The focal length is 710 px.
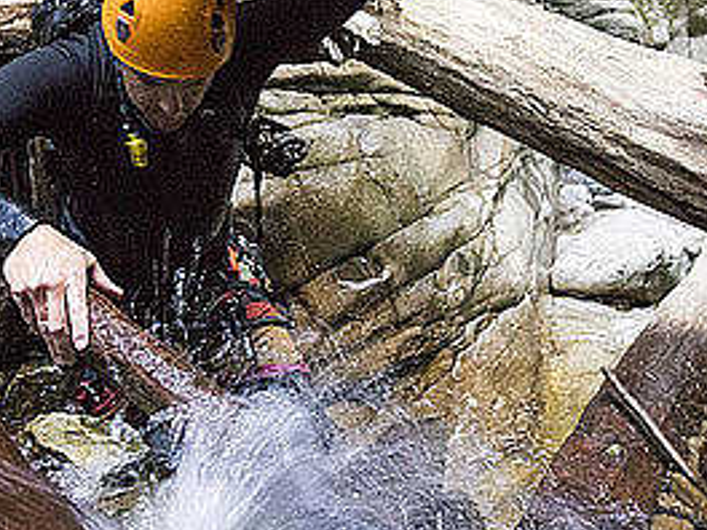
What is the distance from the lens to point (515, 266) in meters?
6.85

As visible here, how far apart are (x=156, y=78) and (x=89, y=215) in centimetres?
92

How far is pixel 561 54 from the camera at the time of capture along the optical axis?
311cm

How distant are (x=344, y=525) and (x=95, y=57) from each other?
1958 mm

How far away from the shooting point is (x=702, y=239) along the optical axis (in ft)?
26.8

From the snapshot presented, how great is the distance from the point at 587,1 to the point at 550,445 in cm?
959

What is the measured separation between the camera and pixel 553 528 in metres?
2.39

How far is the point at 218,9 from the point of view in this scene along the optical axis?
2.50 m

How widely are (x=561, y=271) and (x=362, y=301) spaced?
3.53 m

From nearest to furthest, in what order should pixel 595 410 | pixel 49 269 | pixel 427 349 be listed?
pixel 49 269
pixel 595 410
pixel 427 349

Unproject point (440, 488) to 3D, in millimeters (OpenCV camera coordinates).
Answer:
(383, 933, 3102)

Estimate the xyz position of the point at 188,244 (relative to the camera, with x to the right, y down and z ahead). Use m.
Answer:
(-0.77, -0.11, 3.44)

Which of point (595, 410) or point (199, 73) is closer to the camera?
point (199, 73)

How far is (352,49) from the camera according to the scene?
3669 millimetres

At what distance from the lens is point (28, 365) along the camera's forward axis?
3.34 m

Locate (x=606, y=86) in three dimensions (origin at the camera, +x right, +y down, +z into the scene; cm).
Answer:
(107, -75, 286)

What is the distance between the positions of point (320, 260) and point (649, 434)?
2868 millimetres

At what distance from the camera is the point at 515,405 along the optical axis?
5.55 metres

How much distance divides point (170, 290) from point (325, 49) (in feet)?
5.09

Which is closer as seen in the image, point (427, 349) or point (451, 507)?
point (451, 507)

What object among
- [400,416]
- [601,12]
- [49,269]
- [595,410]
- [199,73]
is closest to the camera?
[49,269]

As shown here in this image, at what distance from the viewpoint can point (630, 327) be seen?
693 centimetres

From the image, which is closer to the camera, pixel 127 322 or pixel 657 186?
pixel 127 322
